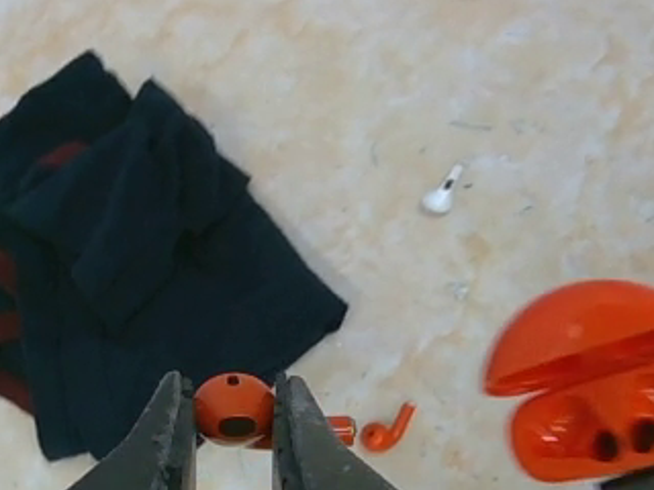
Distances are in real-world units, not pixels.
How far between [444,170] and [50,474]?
283 millimetres

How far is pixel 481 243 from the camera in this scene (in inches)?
17.42

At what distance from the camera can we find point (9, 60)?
0.58 m

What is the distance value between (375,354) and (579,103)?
182 mm

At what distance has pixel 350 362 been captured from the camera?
42.8cm

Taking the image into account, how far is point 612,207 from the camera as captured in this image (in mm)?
437

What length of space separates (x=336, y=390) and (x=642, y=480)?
249 mm

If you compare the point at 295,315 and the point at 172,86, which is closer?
the point at 295,315

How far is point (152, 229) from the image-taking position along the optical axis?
40.7 cm

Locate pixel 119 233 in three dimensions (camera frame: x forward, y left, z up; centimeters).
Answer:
(39.6, 10.5, 0.6)

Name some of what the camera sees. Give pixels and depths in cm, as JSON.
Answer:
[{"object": "case", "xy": [614, 397], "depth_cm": 17.7}, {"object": "red earbud", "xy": [236, 409], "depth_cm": 13.6}, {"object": "white earbud", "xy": [444, 190], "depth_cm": 45.0}]

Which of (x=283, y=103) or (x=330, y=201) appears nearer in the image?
(x=330, y=201)

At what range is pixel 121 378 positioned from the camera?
400 mm

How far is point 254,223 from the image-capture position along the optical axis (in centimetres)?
45.1

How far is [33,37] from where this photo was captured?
0.58 m

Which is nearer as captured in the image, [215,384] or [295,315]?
[215,384]

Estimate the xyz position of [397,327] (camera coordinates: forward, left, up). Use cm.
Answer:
(43.1, -3.7, -4.4)

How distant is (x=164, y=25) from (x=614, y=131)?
0.989ft
